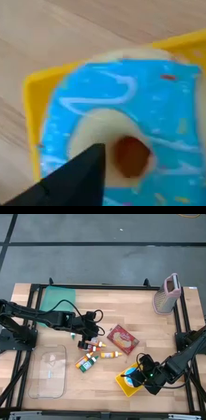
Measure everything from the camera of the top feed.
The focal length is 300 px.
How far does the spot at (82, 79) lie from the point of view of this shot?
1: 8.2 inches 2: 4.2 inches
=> 2
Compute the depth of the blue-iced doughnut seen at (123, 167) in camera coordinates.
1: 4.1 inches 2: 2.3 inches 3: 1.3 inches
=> 1
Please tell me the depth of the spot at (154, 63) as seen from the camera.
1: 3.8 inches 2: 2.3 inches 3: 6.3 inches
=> 1
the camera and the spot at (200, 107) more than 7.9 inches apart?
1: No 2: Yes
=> 1
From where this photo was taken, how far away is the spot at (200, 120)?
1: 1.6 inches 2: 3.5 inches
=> 2
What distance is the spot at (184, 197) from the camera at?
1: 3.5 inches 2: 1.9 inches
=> 1
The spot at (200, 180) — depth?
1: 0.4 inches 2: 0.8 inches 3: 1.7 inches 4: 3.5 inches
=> 4
